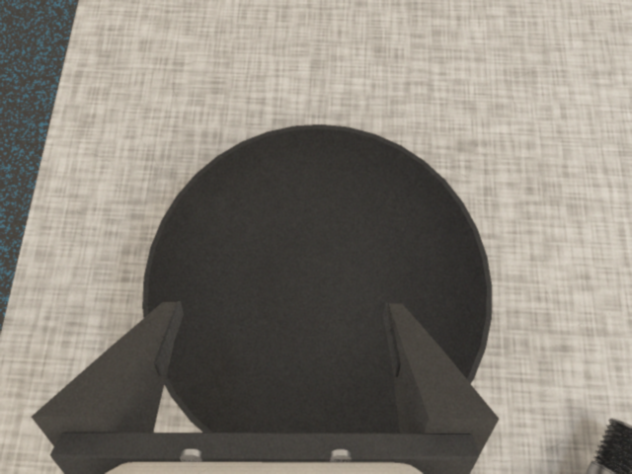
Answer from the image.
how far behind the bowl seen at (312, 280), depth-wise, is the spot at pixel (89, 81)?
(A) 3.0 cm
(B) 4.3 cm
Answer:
(B) 4.3 cm
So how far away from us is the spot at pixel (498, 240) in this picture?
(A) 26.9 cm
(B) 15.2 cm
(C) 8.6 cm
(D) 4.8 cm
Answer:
(A) 26.9 cm
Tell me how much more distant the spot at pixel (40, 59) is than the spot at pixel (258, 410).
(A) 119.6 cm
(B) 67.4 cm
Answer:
(A) 119.6 cm
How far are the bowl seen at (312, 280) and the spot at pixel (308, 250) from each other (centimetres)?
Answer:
2.1 cm
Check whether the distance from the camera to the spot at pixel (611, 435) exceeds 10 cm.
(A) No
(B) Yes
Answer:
(B) Yes
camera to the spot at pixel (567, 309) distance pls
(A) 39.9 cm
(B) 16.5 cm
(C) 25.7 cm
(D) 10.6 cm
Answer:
(C) 25.7 cm
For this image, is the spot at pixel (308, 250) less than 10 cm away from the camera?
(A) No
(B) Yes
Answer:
(A) No
